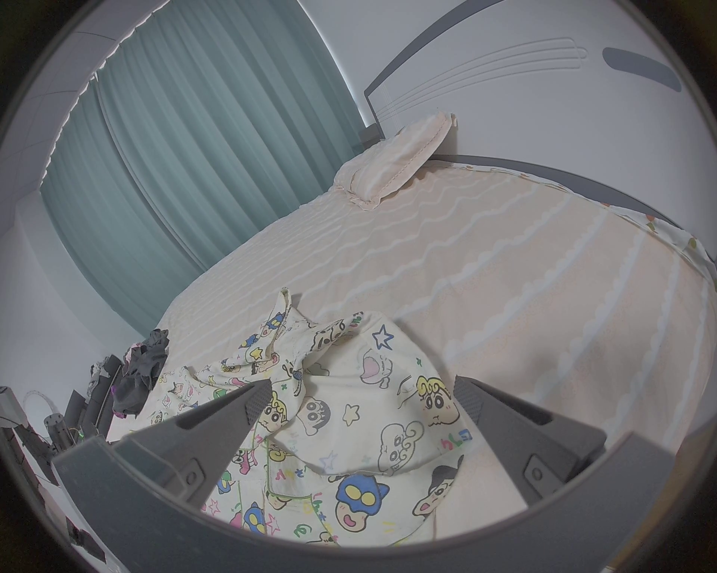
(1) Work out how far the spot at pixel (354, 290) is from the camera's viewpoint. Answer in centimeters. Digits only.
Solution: 30.2
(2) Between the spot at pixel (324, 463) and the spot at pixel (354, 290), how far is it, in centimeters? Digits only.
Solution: 22.7
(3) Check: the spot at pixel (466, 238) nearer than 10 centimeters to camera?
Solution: No
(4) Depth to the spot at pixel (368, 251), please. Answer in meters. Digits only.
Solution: 0.367
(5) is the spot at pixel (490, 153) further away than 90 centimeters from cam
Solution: No
